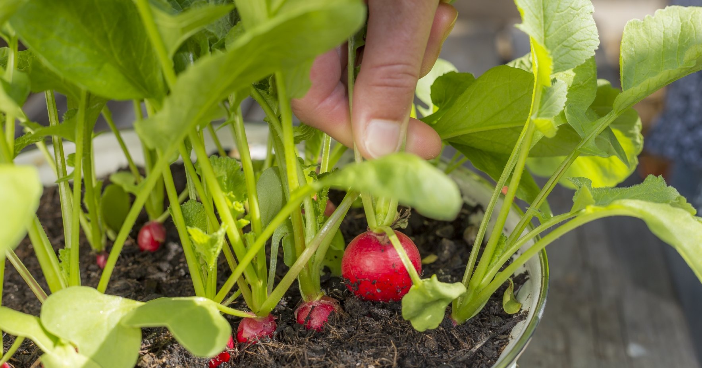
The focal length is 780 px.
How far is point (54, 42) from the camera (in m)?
0.260
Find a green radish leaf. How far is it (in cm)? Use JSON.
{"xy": [402, 183], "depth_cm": 22.1}
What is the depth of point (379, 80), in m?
0.287
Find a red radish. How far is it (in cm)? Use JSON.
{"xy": [378, 267], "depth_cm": 31.5}
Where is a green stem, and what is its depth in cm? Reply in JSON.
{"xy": [76, 195], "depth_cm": 29.9}
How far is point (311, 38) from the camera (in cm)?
22.8
